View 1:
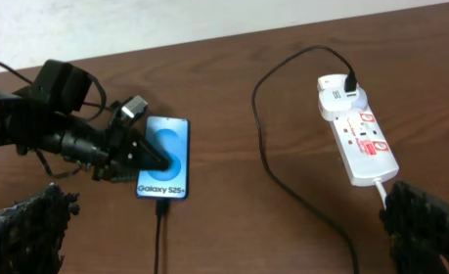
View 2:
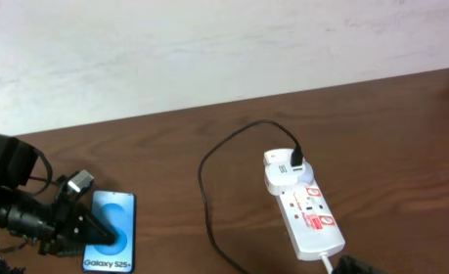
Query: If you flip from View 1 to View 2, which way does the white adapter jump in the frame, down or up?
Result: down
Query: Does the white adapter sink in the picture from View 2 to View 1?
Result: no
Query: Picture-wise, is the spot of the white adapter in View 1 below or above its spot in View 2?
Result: above
